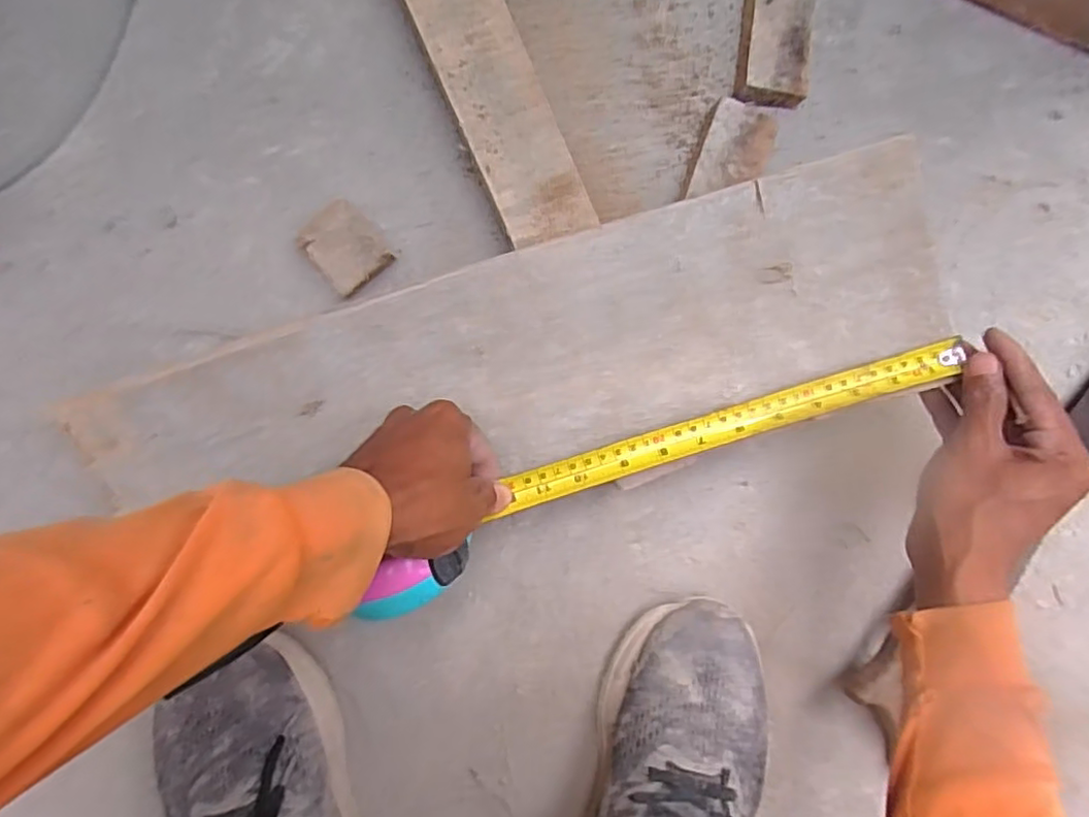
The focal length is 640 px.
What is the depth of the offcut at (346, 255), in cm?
43.3
